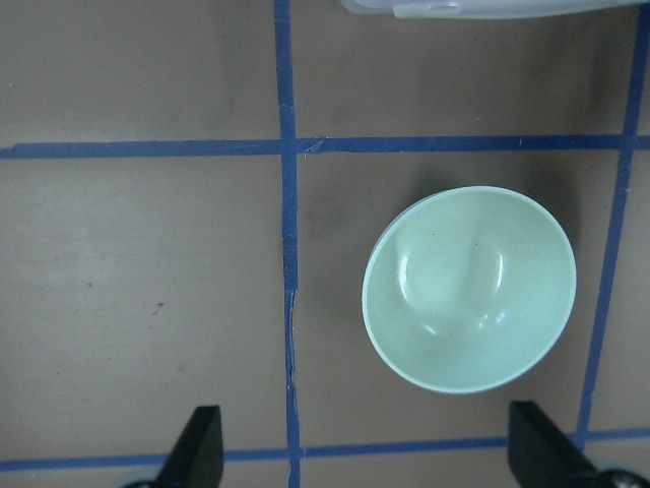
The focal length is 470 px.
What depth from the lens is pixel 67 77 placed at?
29.6 centimetres

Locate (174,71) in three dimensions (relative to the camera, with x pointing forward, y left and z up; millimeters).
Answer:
(299, 97, 109)

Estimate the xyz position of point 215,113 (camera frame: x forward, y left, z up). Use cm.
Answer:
(30.8, 7.2, 8.5)

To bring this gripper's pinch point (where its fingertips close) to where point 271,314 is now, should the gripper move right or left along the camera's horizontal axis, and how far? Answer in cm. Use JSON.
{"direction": "left", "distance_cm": 5.3}

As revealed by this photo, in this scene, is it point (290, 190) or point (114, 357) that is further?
point (114, 357)

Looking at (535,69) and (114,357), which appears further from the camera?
(114,357)

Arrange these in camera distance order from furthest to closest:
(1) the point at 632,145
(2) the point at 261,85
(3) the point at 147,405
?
(3) the point at 147,405
(1) the point at 632,145
(2) the point at 261,85

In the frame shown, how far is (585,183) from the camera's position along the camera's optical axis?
0.337 meters

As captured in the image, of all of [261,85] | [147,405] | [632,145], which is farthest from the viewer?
[147,405]

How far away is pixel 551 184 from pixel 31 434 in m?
0.431

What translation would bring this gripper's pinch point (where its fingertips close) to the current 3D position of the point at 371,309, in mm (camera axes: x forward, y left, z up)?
(145, -17, 15)

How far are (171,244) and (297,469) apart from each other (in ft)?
0.687

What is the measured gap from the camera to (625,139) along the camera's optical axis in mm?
330

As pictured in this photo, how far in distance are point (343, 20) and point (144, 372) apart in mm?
284

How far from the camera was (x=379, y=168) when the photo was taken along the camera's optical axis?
12.79 inches

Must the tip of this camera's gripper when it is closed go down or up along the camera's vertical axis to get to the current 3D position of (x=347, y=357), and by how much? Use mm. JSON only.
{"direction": "down", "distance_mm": 29}

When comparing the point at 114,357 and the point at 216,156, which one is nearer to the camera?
the point at 216,156

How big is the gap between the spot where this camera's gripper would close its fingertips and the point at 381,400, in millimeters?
226

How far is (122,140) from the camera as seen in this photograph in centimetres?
30.8

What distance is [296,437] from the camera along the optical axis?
1.239 feet

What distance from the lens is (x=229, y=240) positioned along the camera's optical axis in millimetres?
331

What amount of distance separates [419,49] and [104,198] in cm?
23.1

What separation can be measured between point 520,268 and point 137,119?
27.6 cm

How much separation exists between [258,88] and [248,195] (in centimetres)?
7.0

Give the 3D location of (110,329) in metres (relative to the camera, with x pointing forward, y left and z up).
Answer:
(0.343, 0.157, -0.062)

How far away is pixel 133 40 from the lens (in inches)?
11.52

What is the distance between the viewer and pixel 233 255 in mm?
334
